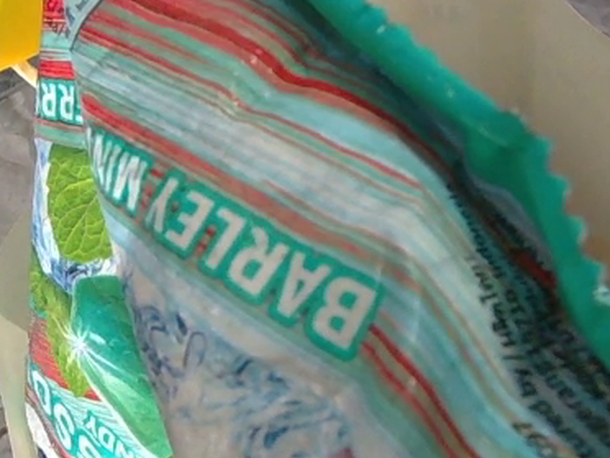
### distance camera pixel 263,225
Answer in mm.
roughly 65 millimetres

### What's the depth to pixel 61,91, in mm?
roughly 91 millimetres

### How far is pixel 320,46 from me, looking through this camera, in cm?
roughly 7.5 centimetres

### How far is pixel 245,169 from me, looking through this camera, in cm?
roughly 6.8 centimetres

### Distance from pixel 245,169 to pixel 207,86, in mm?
roughly 13 millimetres

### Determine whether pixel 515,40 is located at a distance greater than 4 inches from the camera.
yes

